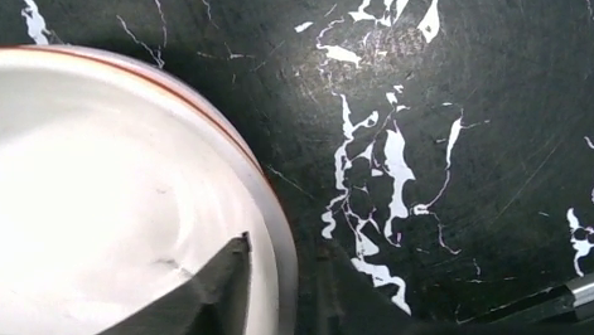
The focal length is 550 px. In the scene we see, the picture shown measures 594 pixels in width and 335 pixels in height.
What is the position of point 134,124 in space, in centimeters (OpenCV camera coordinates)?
(-5.0, -1.3, 17.1)

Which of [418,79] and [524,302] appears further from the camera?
[524,302]

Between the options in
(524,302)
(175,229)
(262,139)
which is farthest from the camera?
(524,302)

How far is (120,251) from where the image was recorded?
181 millimetres

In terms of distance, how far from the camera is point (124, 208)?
17.8 centimetres

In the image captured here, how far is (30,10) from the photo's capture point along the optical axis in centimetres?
17.8

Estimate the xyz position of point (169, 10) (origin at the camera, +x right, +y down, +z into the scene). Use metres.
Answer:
(-0.042, -0.052, 0.183)

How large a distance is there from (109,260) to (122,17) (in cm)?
8.0

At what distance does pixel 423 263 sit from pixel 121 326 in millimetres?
166

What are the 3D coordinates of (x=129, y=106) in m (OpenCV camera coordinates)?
(-0.051, -0.018, 0.167)

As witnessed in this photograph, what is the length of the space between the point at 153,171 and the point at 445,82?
0.109m

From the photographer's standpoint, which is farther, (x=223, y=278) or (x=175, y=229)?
(x=175, y=229)

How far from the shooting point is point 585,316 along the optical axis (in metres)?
0.250

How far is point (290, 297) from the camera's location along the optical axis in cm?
14.7

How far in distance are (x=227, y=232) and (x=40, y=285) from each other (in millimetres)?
62

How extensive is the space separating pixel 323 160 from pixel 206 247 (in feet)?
0.187

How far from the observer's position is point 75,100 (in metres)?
0.163

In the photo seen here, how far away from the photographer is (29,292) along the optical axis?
173 mm

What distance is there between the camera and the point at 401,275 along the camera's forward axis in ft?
0.759

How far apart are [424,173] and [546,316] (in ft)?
0.333

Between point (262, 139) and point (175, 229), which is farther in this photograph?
point (262, 139)

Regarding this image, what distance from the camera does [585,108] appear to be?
0.698ft

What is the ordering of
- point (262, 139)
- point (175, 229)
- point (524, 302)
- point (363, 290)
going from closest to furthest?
1. point (363, 290)
2. point (175, 229)
3. point (262, 139)
4. point (524, 302)
